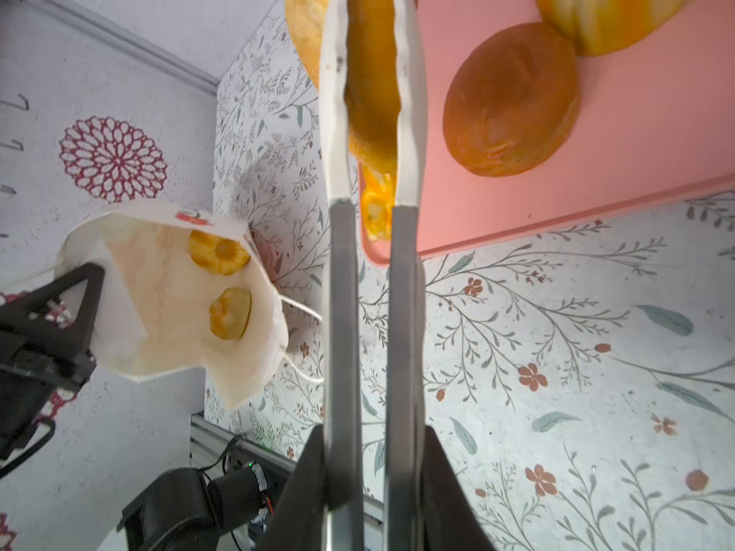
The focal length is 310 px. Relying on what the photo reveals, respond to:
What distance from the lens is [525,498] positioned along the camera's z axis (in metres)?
0.216

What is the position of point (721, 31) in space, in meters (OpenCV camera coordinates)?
(0.192, -0.124, 0.159)

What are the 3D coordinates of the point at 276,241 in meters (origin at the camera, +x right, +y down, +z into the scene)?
(-0.142, -0.050, 0.486)

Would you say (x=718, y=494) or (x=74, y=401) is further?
(x=74, y=401)

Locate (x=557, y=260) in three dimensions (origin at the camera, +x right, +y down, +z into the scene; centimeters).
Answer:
(13.3, -1.0, 21.1)

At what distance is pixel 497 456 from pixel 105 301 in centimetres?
37.7

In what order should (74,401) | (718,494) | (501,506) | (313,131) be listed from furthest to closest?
(74,401) → (313,131) → (501,506) → (718,494)

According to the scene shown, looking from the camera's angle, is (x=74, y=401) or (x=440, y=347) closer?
(x=440, y=347)

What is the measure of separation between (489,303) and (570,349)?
6.1cm

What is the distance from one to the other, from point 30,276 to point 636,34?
82.5 centimetres

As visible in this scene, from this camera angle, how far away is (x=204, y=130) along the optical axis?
2.535 ft

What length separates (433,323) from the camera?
0.907ft

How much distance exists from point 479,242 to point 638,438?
14.6 cm

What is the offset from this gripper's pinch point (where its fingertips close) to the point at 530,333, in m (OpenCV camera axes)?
(0.116, -0.010, 0.124)

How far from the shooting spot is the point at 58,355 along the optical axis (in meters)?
0.264

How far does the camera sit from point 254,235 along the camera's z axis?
542mm

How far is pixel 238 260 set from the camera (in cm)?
43.6

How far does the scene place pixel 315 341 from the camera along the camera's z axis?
397 mm

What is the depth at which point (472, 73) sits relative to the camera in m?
0.215

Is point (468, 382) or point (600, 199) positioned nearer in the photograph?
point (600, 199)

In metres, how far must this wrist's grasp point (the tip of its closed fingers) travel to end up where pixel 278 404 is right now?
0.395

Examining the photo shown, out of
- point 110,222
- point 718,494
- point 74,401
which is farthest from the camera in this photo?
point 74,401

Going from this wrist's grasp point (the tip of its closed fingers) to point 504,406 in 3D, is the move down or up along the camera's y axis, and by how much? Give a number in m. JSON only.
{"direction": "down", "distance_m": 0.043}

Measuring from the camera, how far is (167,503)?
1.177 ft

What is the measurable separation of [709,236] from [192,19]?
855 millimetres

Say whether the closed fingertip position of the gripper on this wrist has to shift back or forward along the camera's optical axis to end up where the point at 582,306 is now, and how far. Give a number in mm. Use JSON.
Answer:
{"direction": "forward", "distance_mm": 104}

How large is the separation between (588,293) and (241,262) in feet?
1.326
